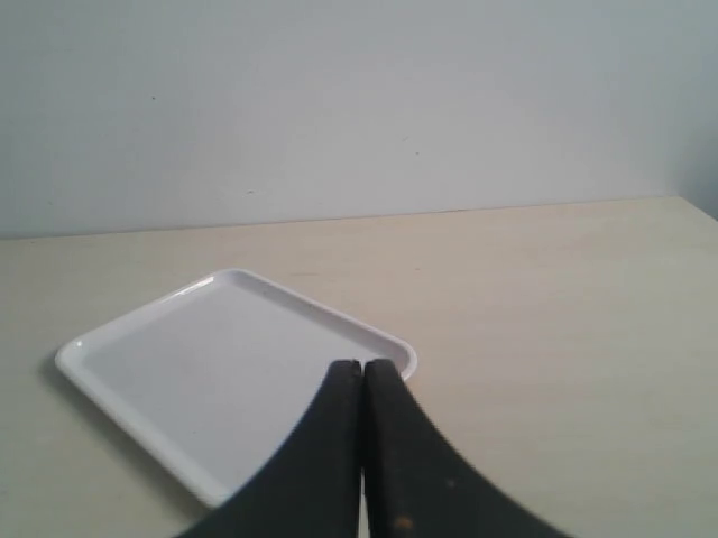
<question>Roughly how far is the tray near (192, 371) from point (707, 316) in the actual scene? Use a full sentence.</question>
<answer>The real-world distance between the tray near (192, 371) and point (707, 316) is approximately 450 mm.</answer>
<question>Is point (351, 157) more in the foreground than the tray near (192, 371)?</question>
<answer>No</answer>
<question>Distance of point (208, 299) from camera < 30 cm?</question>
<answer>No</answer>
